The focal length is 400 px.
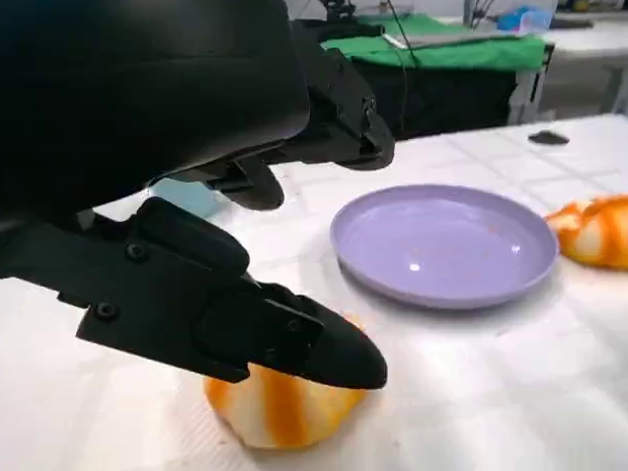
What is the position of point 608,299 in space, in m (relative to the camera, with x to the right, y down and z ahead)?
(0.232, 0.051, 0.310)

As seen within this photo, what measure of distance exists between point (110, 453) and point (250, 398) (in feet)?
0.286

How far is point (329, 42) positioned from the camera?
106.9 cm

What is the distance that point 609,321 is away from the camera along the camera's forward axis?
29.0 centimetres

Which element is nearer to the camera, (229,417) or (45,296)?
(229,417)

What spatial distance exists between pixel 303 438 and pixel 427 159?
47.0cm

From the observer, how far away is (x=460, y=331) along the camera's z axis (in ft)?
0.956

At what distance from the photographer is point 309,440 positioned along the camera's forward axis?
21.3 cm

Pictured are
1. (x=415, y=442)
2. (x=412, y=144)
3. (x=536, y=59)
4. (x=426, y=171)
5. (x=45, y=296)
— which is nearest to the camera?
(x=415, y=442)

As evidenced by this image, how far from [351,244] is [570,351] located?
7.74 inches

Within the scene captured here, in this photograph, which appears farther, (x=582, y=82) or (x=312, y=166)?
(x=582, y=82)

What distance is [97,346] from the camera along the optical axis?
30.2 cm

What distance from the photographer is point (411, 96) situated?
925 millimetres

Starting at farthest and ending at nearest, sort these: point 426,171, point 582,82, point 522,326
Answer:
point 582,82 > point 426,171 > point 522,326

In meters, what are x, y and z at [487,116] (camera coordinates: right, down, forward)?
(0.432, -0.296, 0.986)

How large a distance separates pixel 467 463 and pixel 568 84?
3.487 metres

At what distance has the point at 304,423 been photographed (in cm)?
21.8

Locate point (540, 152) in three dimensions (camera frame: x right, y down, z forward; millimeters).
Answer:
(335, -124, 585)

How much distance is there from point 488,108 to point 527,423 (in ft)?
2.992

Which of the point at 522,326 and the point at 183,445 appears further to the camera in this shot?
the point at 522,326

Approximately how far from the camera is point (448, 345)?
281 millimetres

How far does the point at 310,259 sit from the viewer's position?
0.384 m

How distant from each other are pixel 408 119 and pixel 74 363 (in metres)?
0.858
